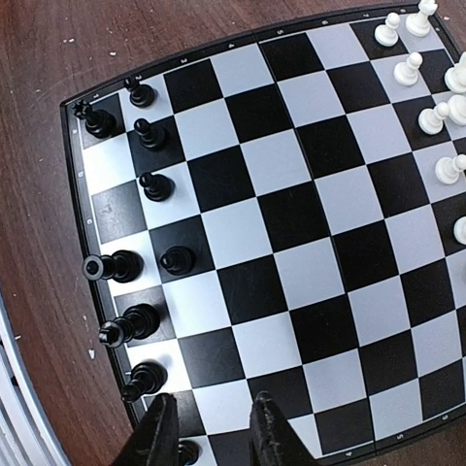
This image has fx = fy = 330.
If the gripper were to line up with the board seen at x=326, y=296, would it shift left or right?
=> Right.
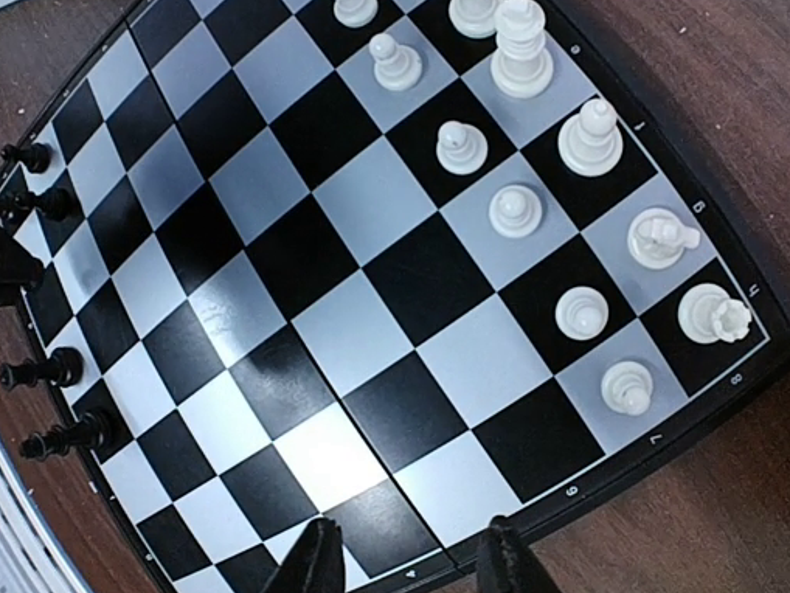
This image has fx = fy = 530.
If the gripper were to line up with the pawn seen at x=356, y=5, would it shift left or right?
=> Left.
